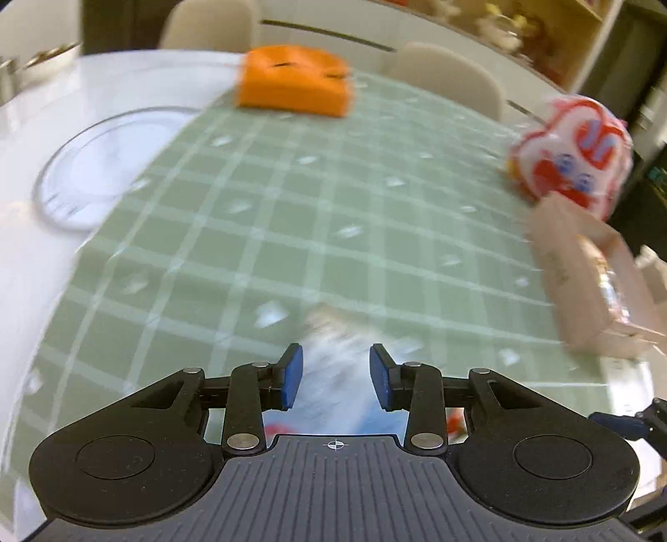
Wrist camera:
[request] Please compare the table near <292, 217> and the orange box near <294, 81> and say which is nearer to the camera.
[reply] the table
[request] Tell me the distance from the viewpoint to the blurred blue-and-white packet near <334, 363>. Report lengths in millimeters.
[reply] 194 millimeters
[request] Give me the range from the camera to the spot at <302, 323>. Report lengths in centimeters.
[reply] 20.6 centimeters
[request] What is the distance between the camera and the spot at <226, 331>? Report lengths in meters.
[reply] 0.188 meters
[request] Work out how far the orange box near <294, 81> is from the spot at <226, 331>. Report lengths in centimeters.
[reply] 32.4 centimeters
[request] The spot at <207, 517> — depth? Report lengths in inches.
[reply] 1.5 inches
